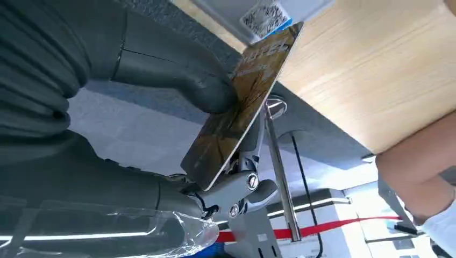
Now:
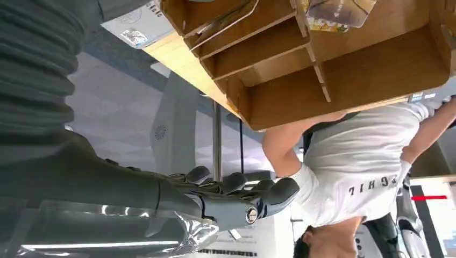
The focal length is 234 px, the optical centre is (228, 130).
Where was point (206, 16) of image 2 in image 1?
out of view
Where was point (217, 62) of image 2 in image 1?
out of view
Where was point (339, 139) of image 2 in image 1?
out of view
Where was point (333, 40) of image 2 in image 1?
out of view
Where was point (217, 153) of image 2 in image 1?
[281, 182]
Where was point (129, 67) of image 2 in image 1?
[173, 108]
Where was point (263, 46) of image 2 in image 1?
out of view
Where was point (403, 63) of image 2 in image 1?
out of view
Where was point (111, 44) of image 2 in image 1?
[153, 89]
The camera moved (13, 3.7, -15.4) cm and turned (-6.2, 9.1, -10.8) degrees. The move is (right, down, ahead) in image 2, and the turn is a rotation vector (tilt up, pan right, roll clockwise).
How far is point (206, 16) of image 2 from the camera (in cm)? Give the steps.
Same point in image 1: out of view, so can't triangulate
Depth ≈ 20.0 cm
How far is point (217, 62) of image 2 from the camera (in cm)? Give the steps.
Same point in image 1: out of view, so can't triangulate
Depth ≈ 24.2 cm
